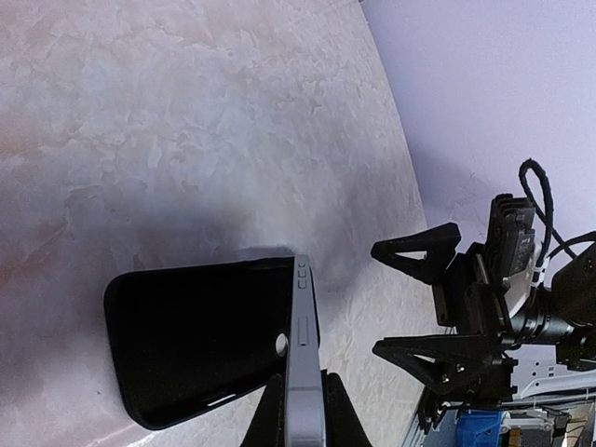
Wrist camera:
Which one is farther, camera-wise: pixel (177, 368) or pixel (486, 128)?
pixel (486, 128)
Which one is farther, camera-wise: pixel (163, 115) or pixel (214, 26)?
pixel (214, 26)
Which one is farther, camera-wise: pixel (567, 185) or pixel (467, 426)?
pixel (467, 426)
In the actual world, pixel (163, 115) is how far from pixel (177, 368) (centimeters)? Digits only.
14
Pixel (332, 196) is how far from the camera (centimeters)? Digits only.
31
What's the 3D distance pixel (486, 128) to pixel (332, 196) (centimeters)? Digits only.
44
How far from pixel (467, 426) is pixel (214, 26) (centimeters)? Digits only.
94
